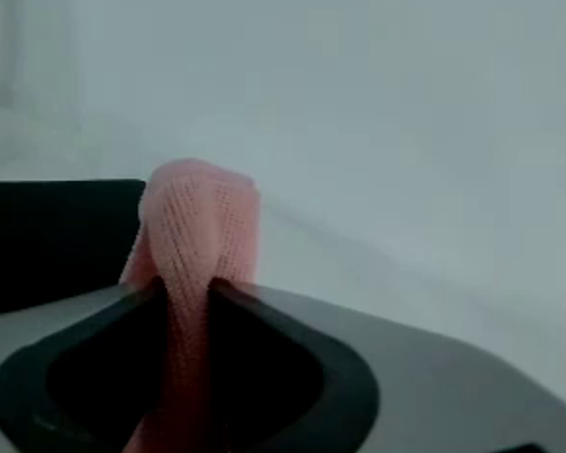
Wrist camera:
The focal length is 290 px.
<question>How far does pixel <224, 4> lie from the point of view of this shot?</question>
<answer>18.0 centimeters</answer>
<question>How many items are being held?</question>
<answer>One</answer>
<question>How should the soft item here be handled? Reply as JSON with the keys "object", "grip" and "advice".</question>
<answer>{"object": "pink cloth", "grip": "gentle but firm pinch", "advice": "Keep hold of the folded part and move slowly so the fabric does not slip or snag."}</answer>
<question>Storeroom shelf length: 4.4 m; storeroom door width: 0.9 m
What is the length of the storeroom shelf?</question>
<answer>4.4 m</answer>
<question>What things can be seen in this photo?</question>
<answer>A pink cloth, black gripper fingers, a pale surface</answer>
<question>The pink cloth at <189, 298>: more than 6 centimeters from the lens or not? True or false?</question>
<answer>true</answer>
